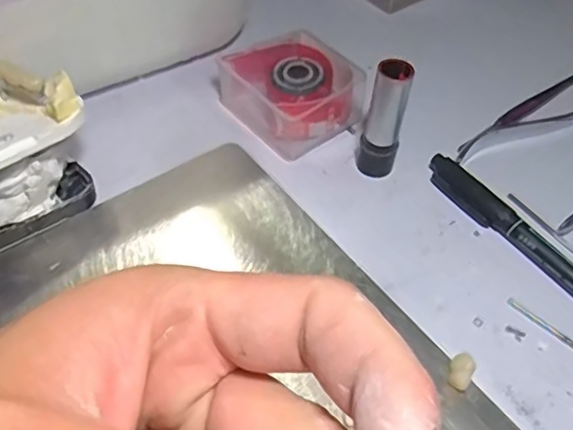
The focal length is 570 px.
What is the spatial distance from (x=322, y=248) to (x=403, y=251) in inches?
1.47

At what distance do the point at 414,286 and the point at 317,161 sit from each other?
8.4 cm

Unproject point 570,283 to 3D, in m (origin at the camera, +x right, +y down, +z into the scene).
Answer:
(0.121, 0.029, 0.244)

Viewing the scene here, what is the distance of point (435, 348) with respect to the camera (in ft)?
0.75

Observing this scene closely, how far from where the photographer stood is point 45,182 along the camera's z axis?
0.25 metres

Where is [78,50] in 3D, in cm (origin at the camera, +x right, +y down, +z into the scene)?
(-10.2, -8.1, 28.2)

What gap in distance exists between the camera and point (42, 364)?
0.11 metres

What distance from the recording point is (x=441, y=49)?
1.320 feet

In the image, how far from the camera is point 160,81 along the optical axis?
326mm

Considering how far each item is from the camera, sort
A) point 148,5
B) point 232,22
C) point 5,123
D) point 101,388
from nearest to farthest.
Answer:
point 101,388 → point 5,123 → point 148,5 → point 232,22

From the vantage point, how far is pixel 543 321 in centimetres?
23.8

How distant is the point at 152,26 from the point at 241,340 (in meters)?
0.23

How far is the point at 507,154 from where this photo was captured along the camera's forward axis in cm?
30.4

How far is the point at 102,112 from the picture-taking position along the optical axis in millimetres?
314

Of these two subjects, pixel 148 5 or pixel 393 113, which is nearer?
pixel 393 113

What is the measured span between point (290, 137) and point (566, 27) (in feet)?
0.79

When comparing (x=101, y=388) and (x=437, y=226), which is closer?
(x=101, y=388)

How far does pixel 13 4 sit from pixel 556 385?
0.895ft

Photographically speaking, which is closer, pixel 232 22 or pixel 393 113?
pixel 393 113

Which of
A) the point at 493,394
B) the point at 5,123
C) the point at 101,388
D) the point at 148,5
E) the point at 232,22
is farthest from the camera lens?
the point at 232,22

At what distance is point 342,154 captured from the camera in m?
0.30

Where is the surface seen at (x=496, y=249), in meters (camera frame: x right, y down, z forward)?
(0.096, 0.016, 0.262)

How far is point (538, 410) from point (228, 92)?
21.5cm
